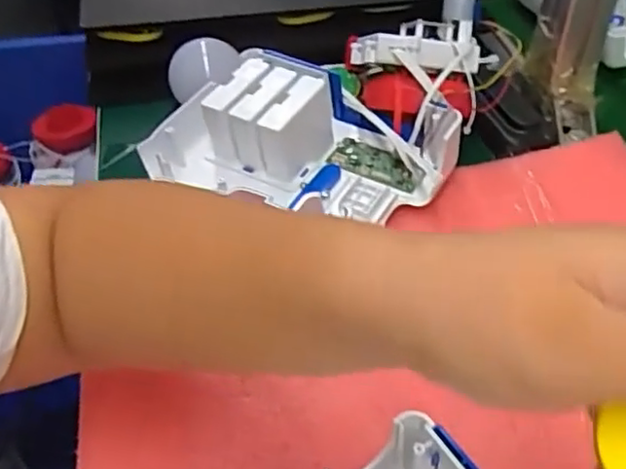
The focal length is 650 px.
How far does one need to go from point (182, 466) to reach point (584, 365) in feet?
0.791

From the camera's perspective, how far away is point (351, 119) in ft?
1.643

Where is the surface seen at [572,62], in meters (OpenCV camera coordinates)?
(0.204, -0.135, 0.493)

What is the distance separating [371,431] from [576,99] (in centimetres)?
32.7

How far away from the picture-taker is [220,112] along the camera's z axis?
447 mm

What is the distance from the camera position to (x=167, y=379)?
36.8cm

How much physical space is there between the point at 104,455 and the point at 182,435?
37 mm

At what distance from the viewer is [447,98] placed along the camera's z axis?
1.470 ft

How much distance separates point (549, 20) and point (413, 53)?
0.113 metres

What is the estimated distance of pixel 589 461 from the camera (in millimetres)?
320

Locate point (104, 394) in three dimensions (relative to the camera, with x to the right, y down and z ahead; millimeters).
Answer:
(-109, 85, 363)

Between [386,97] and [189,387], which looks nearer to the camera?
[189,387]

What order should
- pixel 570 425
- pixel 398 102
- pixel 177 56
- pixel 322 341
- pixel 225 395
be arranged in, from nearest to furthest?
1. pixel 322 341
2. pixel 570 425
3. pixel 225 395
4. pixel 398 102
5. pixel 177 56

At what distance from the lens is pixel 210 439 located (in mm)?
343

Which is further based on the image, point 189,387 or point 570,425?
point 189,387

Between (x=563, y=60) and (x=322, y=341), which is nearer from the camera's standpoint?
(x=322, y=341)

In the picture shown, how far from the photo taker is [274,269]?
212 mm

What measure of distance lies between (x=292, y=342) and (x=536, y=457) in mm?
180

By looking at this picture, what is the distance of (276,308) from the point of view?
0.715 feet

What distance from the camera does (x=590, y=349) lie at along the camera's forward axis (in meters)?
0.146

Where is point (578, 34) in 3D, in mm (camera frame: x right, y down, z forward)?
(204, -154, 481)

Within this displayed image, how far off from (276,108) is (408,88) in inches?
3.96

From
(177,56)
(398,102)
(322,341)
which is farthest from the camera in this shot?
(177,56)
